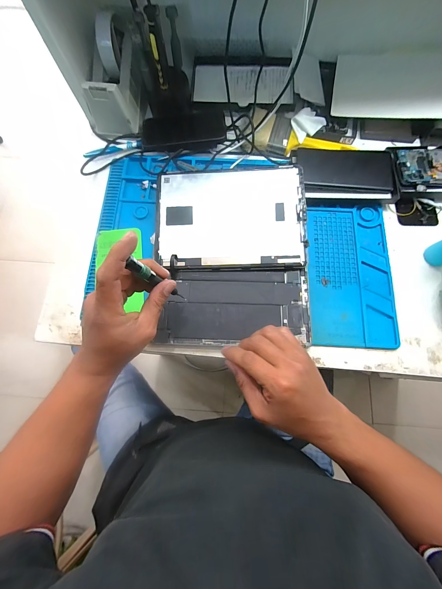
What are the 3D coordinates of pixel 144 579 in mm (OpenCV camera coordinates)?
(-53, 195, 170)

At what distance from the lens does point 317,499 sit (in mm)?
240

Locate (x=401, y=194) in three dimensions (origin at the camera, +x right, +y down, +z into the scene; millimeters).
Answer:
(311, -172, 429)

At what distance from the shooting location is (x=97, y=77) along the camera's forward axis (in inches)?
16.97

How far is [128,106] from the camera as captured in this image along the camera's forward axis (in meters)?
0.434

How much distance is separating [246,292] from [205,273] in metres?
0.072

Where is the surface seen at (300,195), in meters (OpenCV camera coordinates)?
(0.129, -0.160, 0.404)

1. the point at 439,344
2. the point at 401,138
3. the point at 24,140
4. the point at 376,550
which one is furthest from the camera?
the point at 24,140

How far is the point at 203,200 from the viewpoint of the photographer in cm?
41.2

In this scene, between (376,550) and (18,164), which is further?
(18,164)

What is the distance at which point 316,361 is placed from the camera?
366mm

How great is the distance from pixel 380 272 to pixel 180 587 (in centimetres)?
42.7

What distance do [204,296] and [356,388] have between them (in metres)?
0.970

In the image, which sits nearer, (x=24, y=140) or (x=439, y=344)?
(x=439, y=344)

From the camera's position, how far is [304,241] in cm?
39.2

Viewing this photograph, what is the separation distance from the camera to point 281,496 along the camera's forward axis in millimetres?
241

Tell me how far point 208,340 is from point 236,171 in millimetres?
285

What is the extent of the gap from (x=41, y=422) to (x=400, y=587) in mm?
362

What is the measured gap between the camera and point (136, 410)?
0.602 meters

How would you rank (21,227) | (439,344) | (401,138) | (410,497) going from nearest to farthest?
1. (410,497)
2. (439,344)
3. (401,138)
4. (21,227)

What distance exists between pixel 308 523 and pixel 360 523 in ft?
0.168

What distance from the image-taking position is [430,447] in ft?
3.538
